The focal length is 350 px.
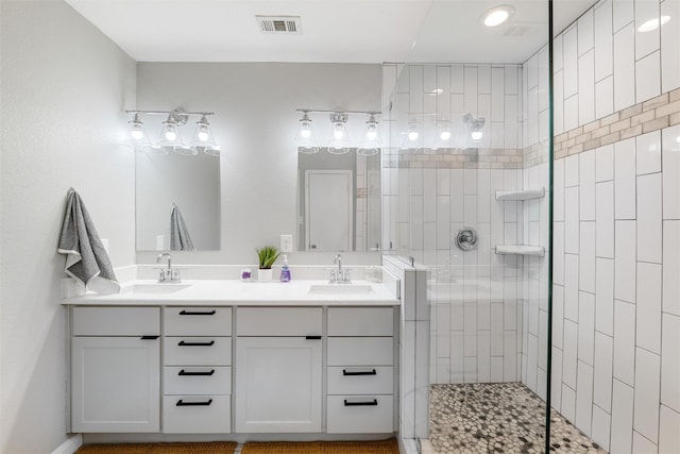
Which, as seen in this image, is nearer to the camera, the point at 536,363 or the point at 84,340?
the point at 536,363

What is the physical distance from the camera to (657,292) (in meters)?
1.37

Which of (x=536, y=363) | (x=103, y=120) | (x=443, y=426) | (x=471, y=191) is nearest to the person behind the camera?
(x=536, y=363)

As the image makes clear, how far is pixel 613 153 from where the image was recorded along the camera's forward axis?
1560mm

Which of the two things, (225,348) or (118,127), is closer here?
(225,348)

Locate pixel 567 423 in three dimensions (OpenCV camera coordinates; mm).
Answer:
(1025, 884, 1595)

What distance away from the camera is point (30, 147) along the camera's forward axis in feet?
5.24

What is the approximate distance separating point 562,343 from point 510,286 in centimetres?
93

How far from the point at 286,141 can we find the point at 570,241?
69.2 inches

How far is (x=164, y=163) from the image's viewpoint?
239cm

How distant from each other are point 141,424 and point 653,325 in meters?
2.36

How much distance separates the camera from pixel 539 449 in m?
0.92

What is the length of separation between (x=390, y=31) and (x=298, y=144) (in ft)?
2.88

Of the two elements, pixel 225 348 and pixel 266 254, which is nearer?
pixel 225 348

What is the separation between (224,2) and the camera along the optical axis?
179 cm

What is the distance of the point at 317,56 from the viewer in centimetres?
231

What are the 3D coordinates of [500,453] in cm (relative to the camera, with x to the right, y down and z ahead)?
(50, 70, 110)

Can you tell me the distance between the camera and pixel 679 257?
1.27m

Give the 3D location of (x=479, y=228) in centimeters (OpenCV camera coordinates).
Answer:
(45, 0, 115)

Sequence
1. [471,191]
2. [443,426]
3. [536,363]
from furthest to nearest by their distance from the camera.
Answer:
[443,426]
[471,191]
[536,363]

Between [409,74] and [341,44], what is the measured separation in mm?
586

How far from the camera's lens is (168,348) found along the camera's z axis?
1.82 m

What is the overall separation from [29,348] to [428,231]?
6.13ft
